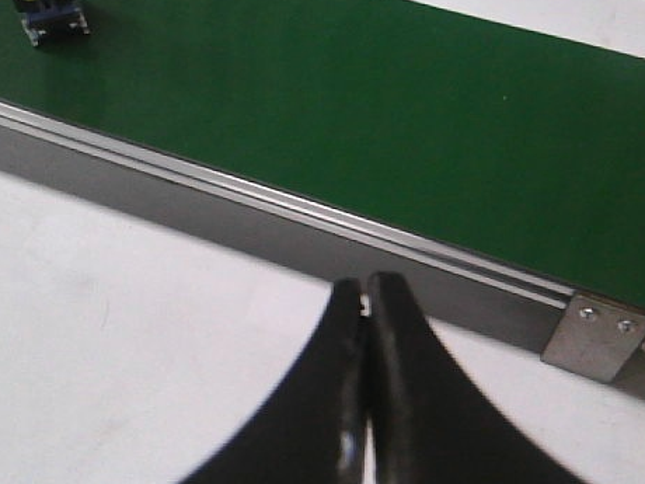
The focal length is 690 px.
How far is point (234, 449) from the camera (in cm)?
6.9
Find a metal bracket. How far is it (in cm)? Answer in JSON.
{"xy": [598, 334], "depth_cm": 29.8}
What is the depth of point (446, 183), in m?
0.316
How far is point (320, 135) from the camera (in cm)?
33.2
